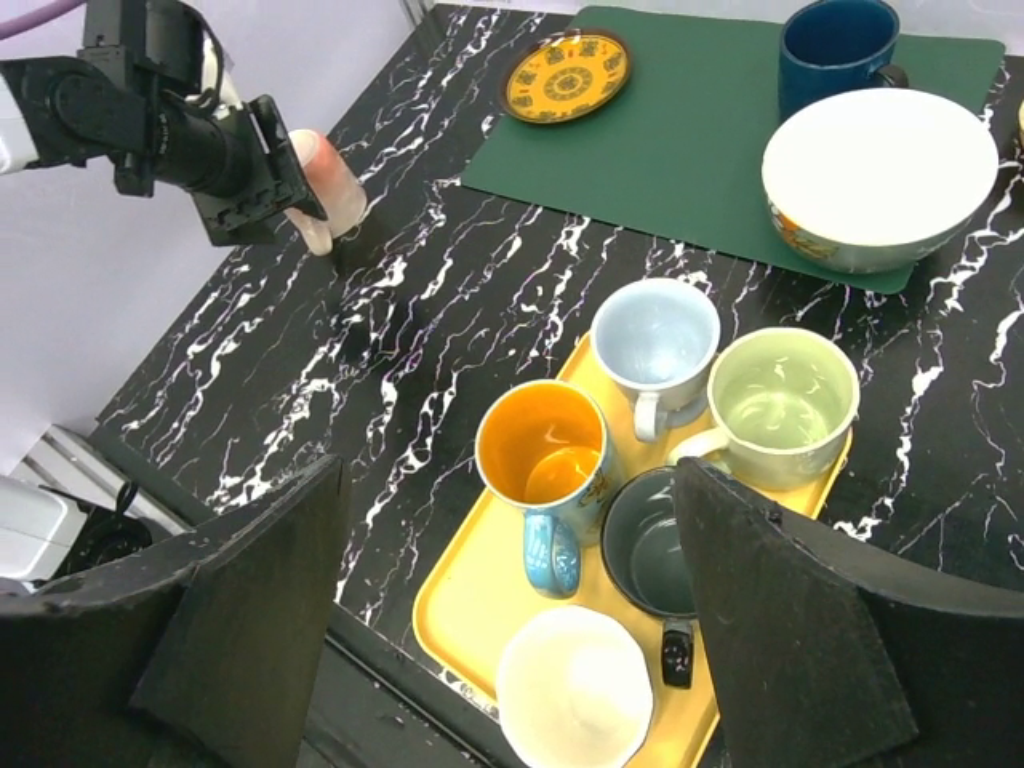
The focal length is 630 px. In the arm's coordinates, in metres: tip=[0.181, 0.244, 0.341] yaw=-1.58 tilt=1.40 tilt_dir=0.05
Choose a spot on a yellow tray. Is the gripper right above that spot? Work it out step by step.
Yellow tray: at (474, 600)
Spot straight below the gripper: (670, 651)
Gap right in the picture ≈ -0.138 m
Gap up in the picture ≈ 0.041 m
Picture right, in the arm's axes = (cos(yaw), sin(yaw)) = (cos(-1.58), sin(-1.58)) = (-0.009, -1.000)
Picture up, in the arm's axes = (-sin(yaw), cos(yaw)) = (1.000, -0.009)
Move = gap right * picture right + gap up * picture up = -0.138 * (-0.009, -1.000) + 0.041 * (1.000, -0.009) = (0.042, 0.138) m
Target = tip + move = (0.181, 0.244) + (0.042, 0.138) = (0.223, 0.382) m
Distance to move = sqrt(0.042^2 + 0.138^2) = 0.144 m
Lined up (within 0.02 m)? 0.144 >= 0.02, so no
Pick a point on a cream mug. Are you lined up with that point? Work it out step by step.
Cream mug: at (784, 388)
Spot straight below the gripper: (670, 651)
Gap right in the picture ≈ 0.104 m
Gap up in the picture ≈ 0.166 m
Picture right, in the arm's axes = (cos(yaw), sin(yaw)) = (cos(-1.58), sin(-1.58)) = (-0.009, -1.000)
Picture up, in the arm's axes = (-sin(yaw), cos(yaw)) = (1.000, -0.009)
Move = gap right * picture right + gap up * picture up = 0.104 * (-0.009, -1.000) + 0.166 * (1.000, -0.009) = (0.165, -0.105) m
Target = tip + move = (0.181, 0.244) + (0.165, -0.105) = (0.346, 0.139) m
Distance to move = sqrt(0.165^2 + (-0.105)^2) = 0.196 m
Lined up (within 0.02 m)? 0.196 >= 0.02, so no
